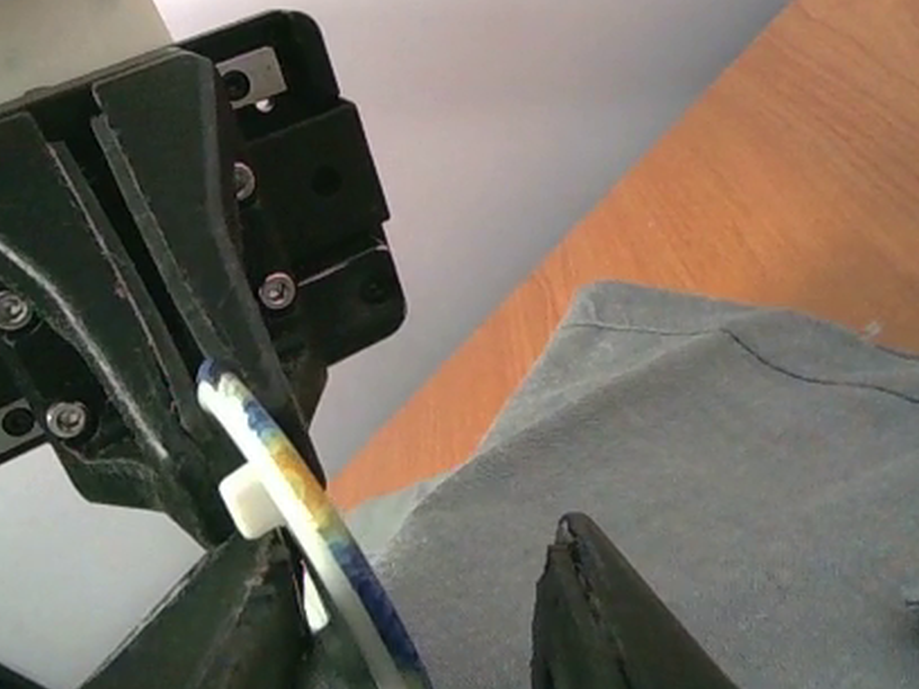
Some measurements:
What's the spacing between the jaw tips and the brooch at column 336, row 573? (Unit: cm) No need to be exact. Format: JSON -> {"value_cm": 3}
